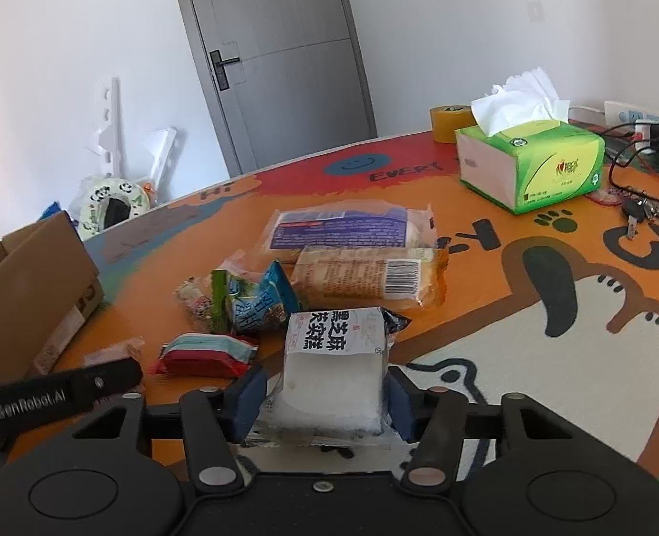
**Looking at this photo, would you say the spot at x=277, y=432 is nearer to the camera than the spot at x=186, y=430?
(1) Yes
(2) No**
(2)

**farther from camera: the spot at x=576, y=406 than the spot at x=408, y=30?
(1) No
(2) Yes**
(1)

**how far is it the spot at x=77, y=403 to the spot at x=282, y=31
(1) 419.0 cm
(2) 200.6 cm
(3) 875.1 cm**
(2)

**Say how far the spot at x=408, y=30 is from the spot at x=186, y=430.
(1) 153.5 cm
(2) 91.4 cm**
(1)

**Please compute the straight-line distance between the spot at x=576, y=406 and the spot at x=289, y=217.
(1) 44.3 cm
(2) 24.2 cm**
(2)

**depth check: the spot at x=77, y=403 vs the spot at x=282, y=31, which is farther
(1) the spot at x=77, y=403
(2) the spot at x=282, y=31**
(2)

